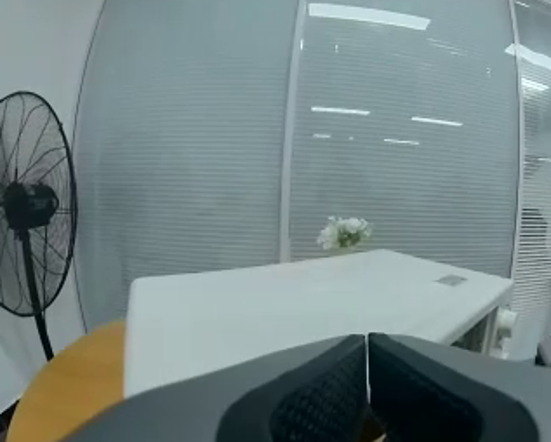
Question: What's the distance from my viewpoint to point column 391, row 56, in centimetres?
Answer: I'd estimate 89.5 cm.

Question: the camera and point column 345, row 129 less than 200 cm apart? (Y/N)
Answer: Y

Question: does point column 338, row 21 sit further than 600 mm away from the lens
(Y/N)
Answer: Y

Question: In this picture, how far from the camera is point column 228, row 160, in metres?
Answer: Point column 228, row 160 sits about 1.063 m away.

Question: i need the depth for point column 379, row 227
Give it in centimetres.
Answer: 98.7 cm or so.

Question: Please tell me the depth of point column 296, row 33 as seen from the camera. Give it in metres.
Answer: Looks like 0.953 m.

